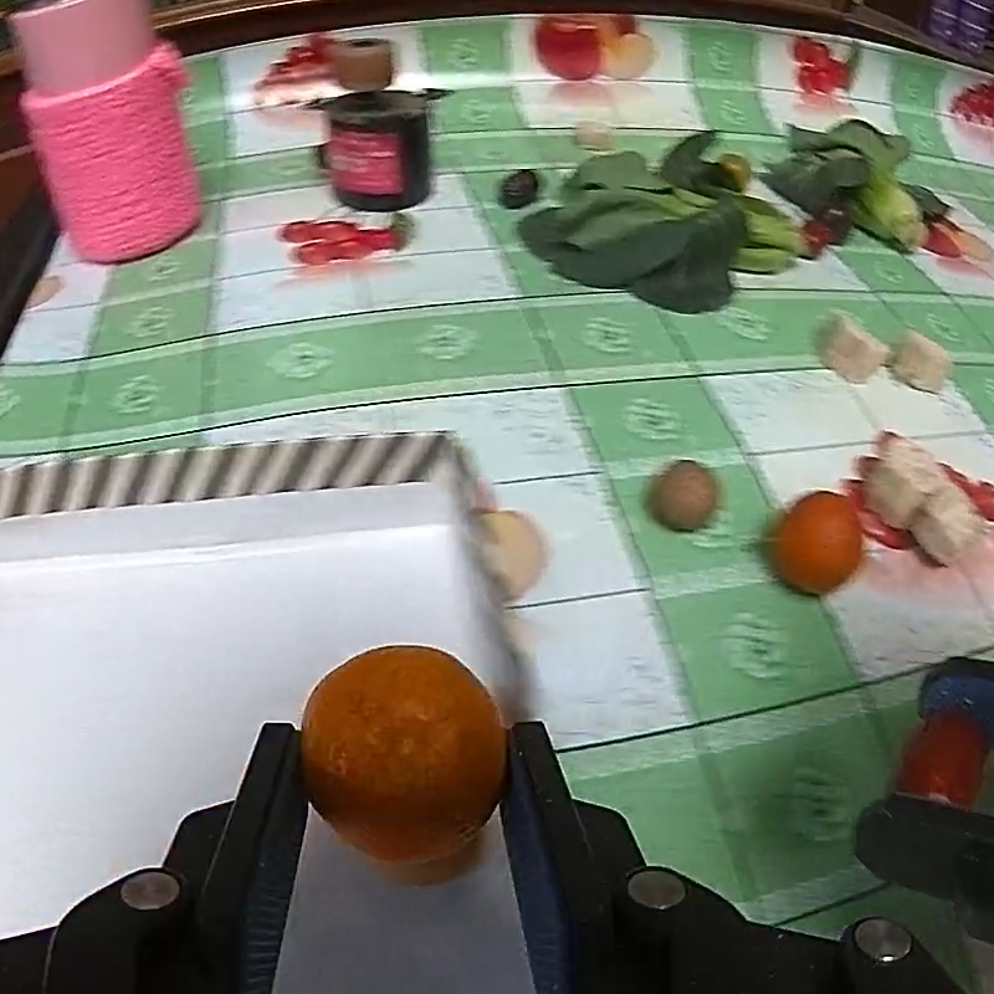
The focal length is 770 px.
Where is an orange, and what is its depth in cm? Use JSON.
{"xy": [399, 732], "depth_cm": 10.5}
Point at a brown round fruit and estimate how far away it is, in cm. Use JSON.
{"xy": [682, 497], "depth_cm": 22.6}
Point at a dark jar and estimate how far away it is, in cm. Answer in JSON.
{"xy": [378, 132], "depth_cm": 34.5}
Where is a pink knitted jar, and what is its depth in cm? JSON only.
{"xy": [109, 143], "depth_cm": 30.9}
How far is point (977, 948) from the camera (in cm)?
14.1
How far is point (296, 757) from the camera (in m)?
0.11
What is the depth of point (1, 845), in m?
0.17
